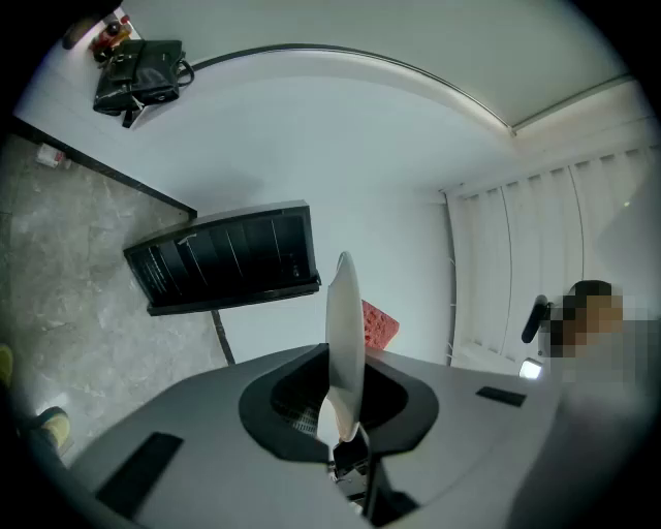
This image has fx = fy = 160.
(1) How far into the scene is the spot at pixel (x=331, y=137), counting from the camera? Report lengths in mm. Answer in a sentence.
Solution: The camera is separated from the spot at pixel (x=331, y=137) by 713 millimetres.
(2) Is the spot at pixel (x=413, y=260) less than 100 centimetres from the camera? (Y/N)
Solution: N
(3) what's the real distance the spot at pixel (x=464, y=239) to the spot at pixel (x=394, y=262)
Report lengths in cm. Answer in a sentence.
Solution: The distance from the spot at pixel (x=464, y=239) to the spot at pixel (x=394, y=262) is 108.7 centimetres.
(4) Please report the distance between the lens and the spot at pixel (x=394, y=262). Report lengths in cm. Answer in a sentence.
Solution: The estimated depth of the spot at pixel (x=394, y=262) from the camera is 157.4 centimetres.
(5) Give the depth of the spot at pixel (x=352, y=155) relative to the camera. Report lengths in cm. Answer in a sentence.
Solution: Measured from the camera, the spot at pixel (x=352, y=155) is 89.9 centimetres away.
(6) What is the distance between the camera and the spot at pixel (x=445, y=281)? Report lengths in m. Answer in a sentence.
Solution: The z-distance from the camera to the spot at pixel (x=445, y=281) is 1.767 metres.
